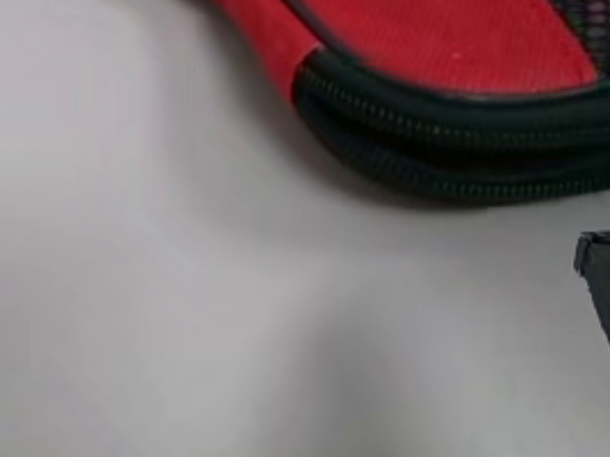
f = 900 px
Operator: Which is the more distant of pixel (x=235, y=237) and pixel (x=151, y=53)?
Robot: pixel (x=151, y=53)
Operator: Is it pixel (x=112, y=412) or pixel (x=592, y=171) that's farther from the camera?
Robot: pixel (x=592, y=171)
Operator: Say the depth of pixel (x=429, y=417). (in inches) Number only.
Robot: 5.8
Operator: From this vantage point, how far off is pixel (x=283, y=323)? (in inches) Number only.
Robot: 6.0
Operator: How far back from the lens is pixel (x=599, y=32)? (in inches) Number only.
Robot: 6.8
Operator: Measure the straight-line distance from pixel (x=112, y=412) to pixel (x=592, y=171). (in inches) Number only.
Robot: 3.9
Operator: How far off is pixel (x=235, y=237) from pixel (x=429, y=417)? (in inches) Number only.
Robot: 1.8
